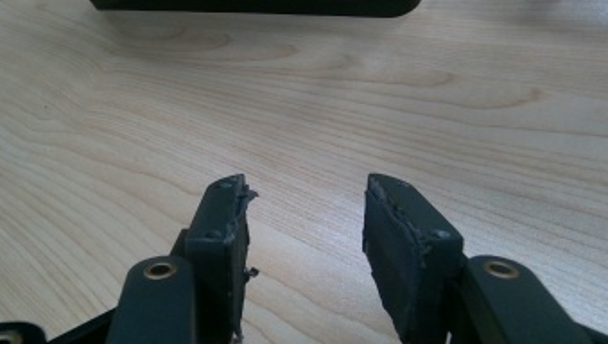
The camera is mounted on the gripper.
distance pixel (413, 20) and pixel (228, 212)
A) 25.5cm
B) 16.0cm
B)
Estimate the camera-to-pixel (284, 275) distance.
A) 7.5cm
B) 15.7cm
B)
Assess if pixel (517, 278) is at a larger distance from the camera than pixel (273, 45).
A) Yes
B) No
B)
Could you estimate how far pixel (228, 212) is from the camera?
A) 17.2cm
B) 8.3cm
B)
